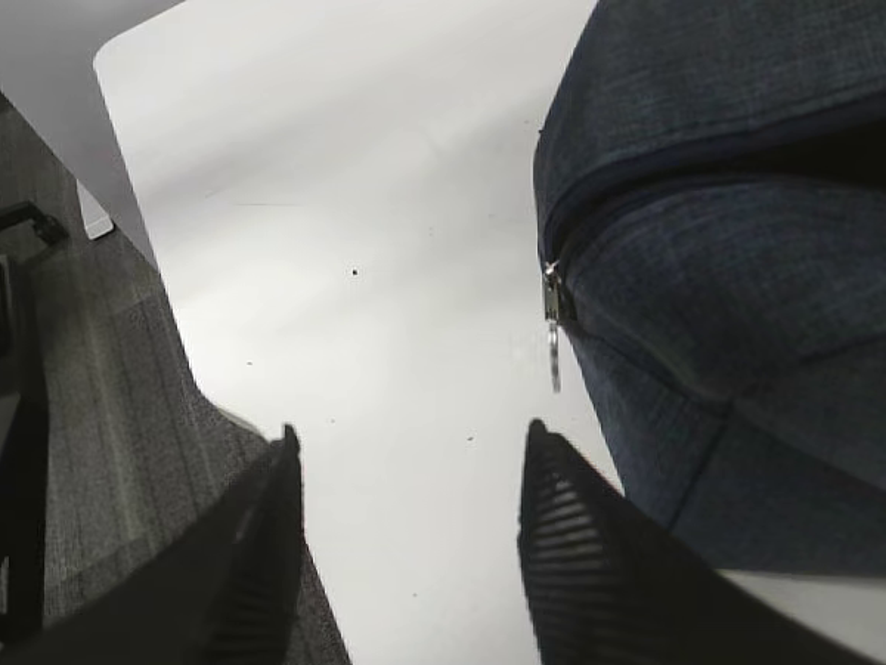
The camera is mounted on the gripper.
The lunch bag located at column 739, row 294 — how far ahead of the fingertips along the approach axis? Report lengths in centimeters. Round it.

4 centimeters

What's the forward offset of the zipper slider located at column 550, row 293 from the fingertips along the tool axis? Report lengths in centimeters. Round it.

10 centimeters

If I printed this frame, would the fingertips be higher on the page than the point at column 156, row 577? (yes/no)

yes

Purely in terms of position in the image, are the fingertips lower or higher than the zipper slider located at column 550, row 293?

lower

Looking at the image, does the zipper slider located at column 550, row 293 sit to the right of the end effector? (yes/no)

yes

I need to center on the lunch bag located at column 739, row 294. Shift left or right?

right

